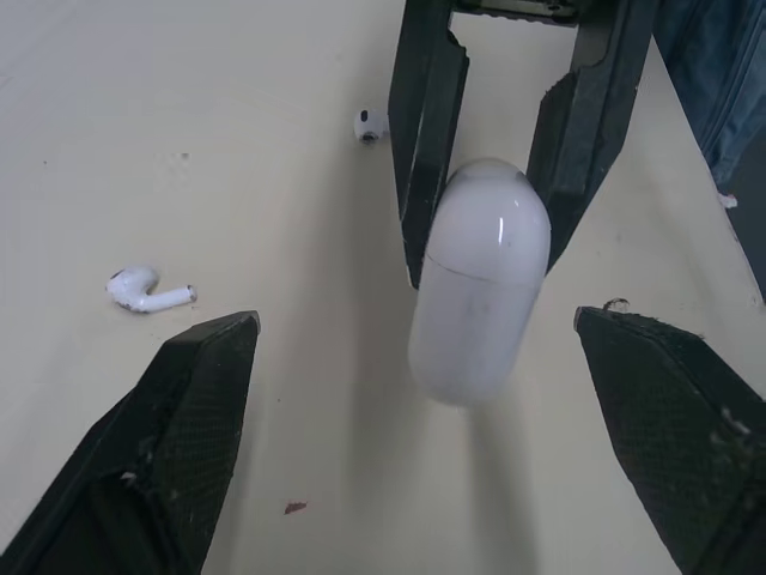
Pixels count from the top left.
how big is the case lengthwise around 4.6 centimetres
Width across the case, please. 2.0 centimetres, roughly.
Of the earbud and the case, which is a longer way from the camera? My answer is the earbud.
